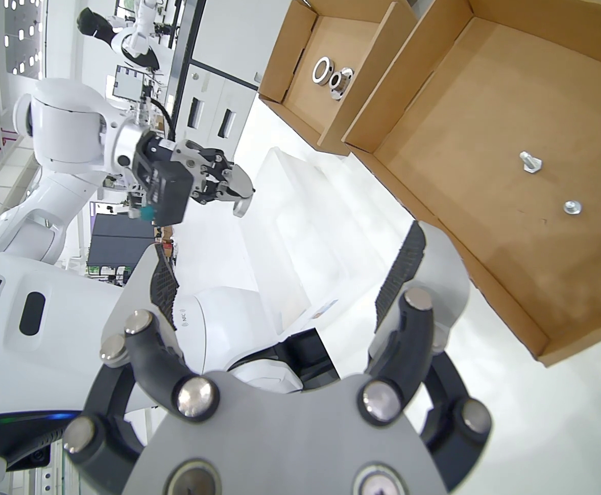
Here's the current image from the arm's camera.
From this vantage point, how far off is the spot at 513,26?
Options: 427 mm | 227 mm
=> 227 mm
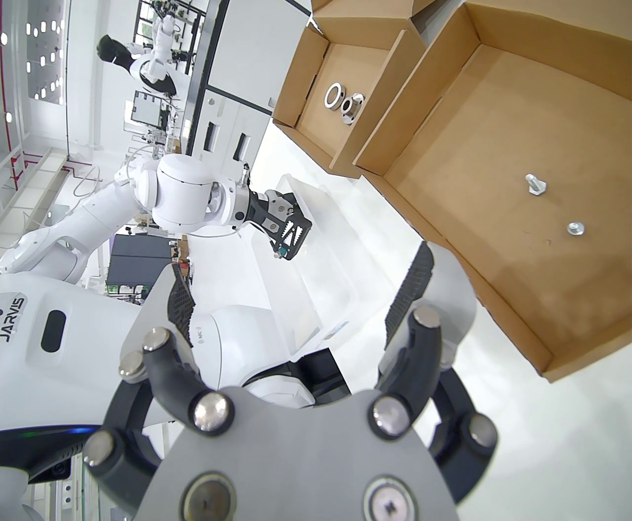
From this vantage point, how far off is the spot at 420,109?
Options: 167 mm | 579 mm | 1078 mm | 311 mm
=> 311 mm
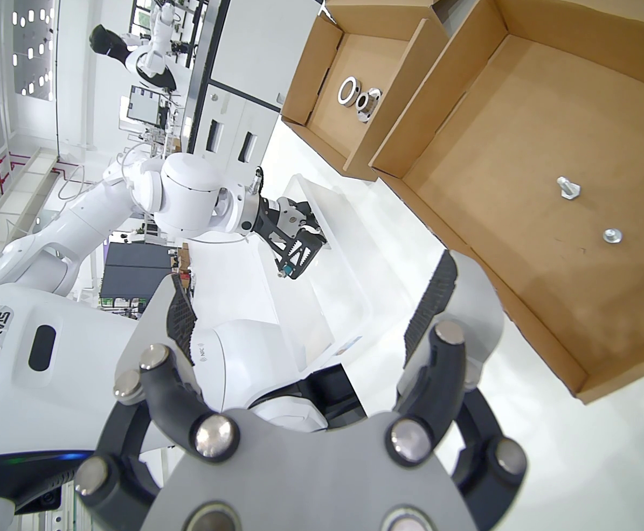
From this vantage point, how far off is the spot at 549,518?
Options: 85 mm | 344 mm | 216 mm | 136 mm
=> 216 mm
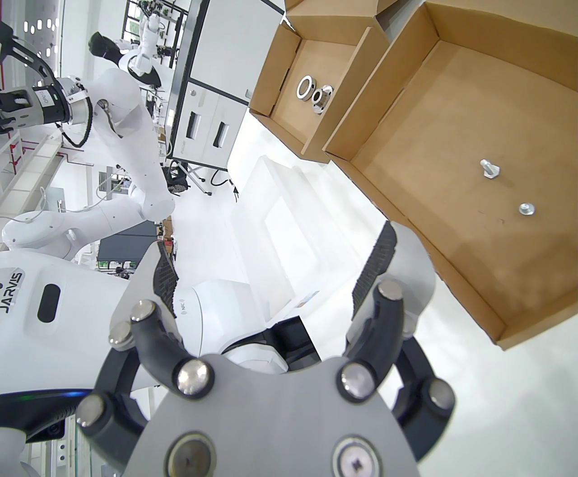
From this vantage point, how far off is the spot at 315,149?
Options: 391 mm | 1509 mm | 199 mm | 768 mm
=> 391 mm
